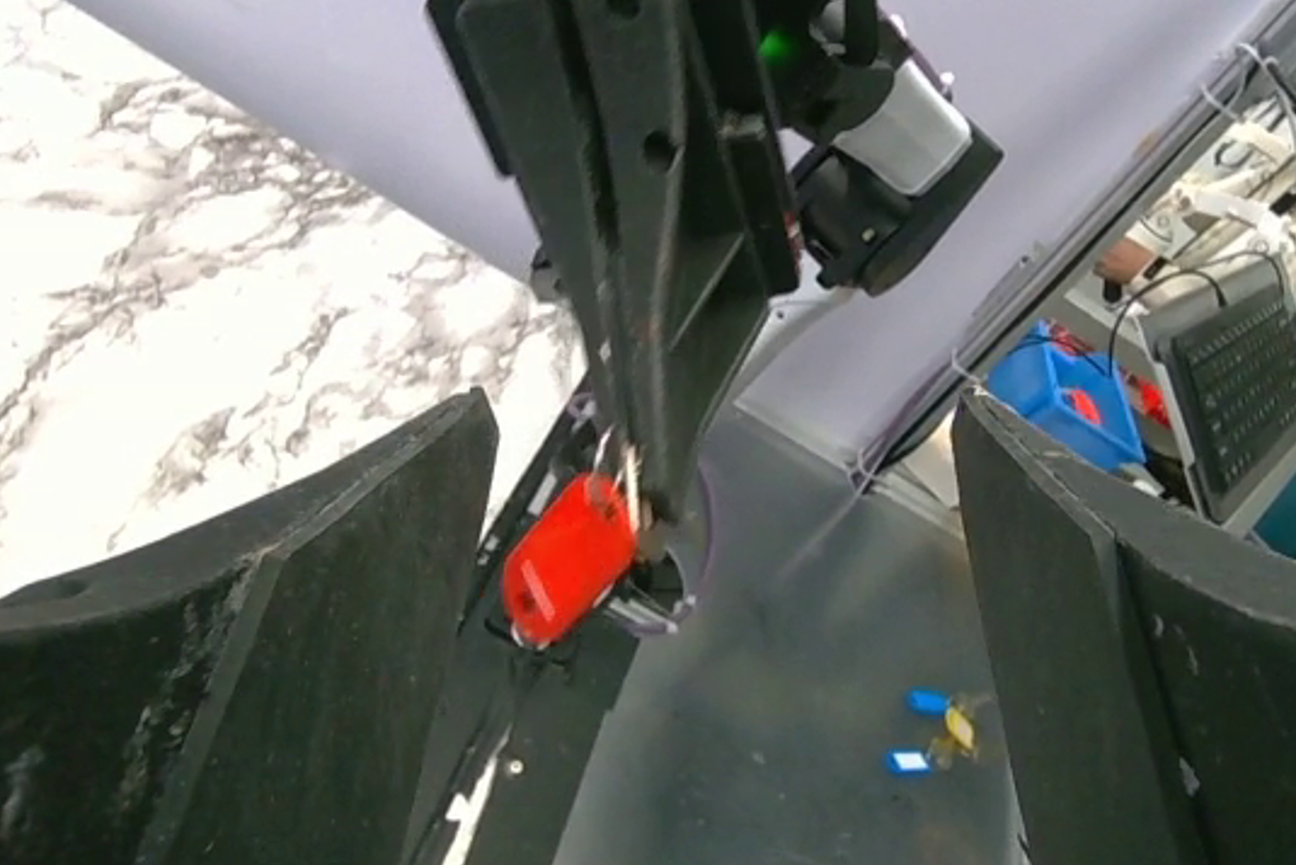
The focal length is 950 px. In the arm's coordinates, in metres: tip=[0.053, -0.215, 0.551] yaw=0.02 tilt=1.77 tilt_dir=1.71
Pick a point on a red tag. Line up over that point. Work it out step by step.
Red tag: at (575, 553)
Spot straight below the gripper: below the picture
Offset right in the picture ~ 0.000 m
Offset up in the picture ~ 0.018 m
Picture right, in the arm's axes = (cos(yaw), sin(yaw)) = (cos(0.02), sin(0.02)) = (1.000, 0.020)
Picture up, in the arm's axes = (-sin(yaw), cos(yaw)) = (-0.020, 1.000)
Move = offset right * picture right + offset up * picture up = 0.000 * (1.000, 0.020) + 0.018 * (-0.020, 1.000) = (0.000, 0.018) m
Target = tip + move = (0.053, -0.215) + (0.000, 0.018) = (0.053, -0.197) m
Length of the move = sqrt(0.000**2 + 0.018**2) = 0.018 m
Lined up already (within 0.02 m)? 0.018 < 0.02, so yes
